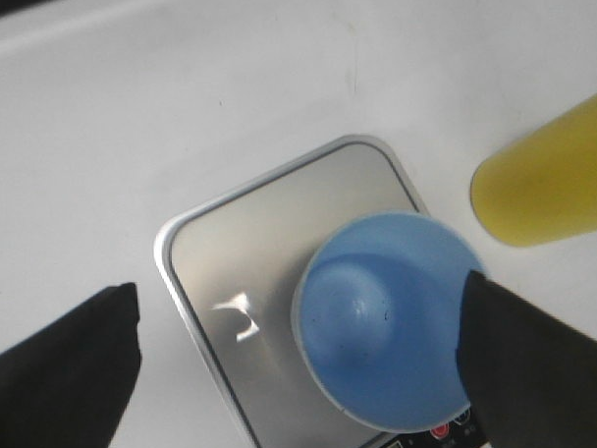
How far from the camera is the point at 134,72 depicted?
0.29m

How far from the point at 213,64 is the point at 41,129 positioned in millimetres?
106

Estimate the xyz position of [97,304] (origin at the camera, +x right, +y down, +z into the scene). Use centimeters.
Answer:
(-3.8, 1.5, 9.3)

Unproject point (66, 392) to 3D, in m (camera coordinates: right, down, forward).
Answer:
(-0.038, 0.027, 0.080)

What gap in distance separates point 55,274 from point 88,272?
0.055 ft

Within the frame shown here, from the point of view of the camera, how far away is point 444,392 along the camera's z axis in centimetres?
18.4

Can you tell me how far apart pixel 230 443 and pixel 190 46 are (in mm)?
231

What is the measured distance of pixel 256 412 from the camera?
0.778 ft

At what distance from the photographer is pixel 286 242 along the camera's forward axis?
24.9 centimetres

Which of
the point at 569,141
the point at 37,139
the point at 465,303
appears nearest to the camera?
the point at 465,303

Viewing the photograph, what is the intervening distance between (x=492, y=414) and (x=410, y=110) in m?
0.25

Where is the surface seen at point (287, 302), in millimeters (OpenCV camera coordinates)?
(-6, 39, 245)

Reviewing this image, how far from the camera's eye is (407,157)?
1.014ft

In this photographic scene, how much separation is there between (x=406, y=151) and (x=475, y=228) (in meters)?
0.07

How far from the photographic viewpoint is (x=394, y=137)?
1.018 ft

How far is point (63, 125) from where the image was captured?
275 mm

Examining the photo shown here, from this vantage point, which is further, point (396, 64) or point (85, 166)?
point (396, 64)

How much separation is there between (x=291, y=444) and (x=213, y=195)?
139 millimetres

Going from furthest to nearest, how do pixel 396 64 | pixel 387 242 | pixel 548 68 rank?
pixel 548 68 → pixel 396 64 → pixel 387 242

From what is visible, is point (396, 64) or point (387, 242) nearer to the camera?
point (387, 242)

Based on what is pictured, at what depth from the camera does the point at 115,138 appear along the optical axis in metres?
0.28

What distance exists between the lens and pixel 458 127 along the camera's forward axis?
32.0 cm

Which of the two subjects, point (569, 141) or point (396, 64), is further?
point (396, 64)
